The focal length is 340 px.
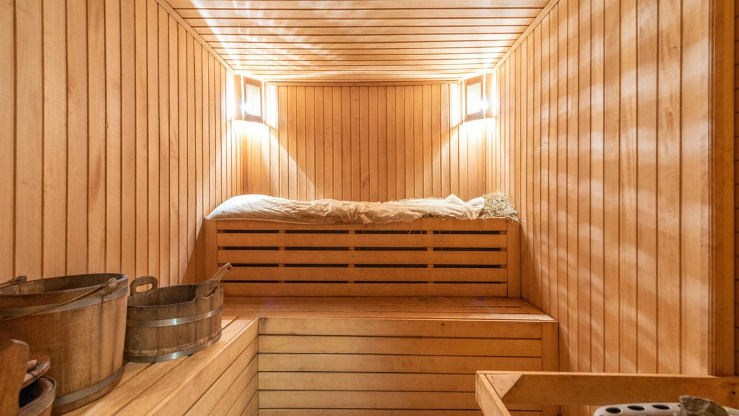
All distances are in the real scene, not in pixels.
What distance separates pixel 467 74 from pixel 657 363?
122 inches

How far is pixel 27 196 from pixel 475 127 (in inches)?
147

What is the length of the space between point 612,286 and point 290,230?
2179 millimetres

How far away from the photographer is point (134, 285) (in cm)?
168

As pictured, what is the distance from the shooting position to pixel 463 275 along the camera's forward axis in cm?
275

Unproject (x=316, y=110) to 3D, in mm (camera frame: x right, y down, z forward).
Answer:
(-619, -1143, 3982)

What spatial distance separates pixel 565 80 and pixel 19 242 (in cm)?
288

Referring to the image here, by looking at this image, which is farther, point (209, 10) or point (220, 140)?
point (220, 140)

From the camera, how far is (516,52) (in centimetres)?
289

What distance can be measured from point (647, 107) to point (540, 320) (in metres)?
1.38

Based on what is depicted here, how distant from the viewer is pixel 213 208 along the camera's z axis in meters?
3.09

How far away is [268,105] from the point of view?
3.96m

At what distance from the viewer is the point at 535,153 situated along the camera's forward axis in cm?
253

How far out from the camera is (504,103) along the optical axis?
10.5 ft

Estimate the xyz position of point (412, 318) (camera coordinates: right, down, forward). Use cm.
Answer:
(28, 73, 222)

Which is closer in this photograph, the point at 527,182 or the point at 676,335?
the point at 676,335

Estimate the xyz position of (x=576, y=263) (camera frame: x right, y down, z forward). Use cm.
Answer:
(124, 33, 203)

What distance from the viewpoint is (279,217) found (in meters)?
2.78

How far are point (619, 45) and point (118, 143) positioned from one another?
2643 mm

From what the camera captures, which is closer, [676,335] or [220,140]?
[676,335]

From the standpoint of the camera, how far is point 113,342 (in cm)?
125

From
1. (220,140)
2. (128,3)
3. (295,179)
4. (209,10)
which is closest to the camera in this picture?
(128,3)

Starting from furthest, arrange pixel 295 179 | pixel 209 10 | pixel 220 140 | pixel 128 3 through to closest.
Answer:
pixel 295 179 > pixel 220 140 > pixel 209 10 > pixel 128 3
